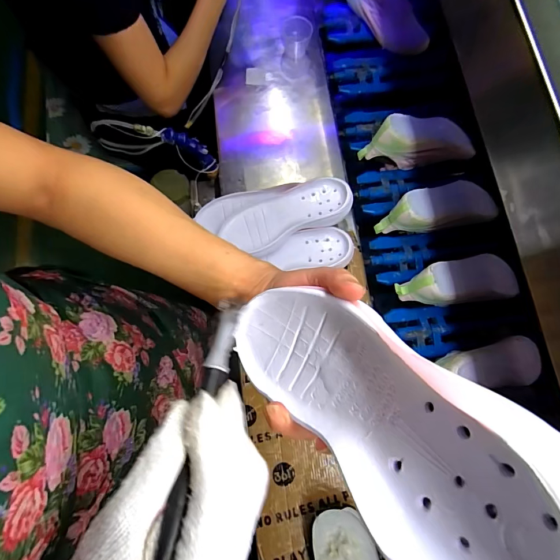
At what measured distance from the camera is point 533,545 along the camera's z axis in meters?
0.120

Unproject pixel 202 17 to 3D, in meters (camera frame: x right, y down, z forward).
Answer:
(-0.133, -0.449, 0.600)

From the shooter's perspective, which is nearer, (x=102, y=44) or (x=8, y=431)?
(x=8, y=431)

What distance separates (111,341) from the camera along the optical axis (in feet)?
1.165

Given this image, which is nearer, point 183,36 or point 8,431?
point 8,431

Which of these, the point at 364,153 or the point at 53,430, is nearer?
the point at 53,430

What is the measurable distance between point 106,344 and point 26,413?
159 millimetres

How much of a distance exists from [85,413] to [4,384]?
0.137 m

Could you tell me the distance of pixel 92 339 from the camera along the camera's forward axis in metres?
0.346

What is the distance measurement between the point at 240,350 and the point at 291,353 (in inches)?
1.79

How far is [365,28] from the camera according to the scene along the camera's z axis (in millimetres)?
733

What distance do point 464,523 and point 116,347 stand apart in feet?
1.058

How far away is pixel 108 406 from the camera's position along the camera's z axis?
322mm

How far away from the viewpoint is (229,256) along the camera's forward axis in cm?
30.2

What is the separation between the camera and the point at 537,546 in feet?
0.390

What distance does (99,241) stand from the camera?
0.310m

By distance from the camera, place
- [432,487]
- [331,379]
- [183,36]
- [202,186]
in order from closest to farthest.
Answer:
[432,487] → [331,379] → [183,36] → [202,186]

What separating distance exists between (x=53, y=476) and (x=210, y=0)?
0.701 m

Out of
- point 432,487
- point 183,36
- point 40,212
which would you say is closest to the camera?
point 432,487

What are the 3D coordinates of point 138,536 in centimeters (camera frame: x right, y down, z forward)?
(-7.2, 13.0, 17.9)

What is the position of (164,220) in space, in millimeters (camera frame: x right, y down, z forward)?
(-98, -50, 299)

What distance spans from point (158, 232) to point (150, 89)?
1.486 feet

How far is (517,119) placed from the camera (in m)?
0.661
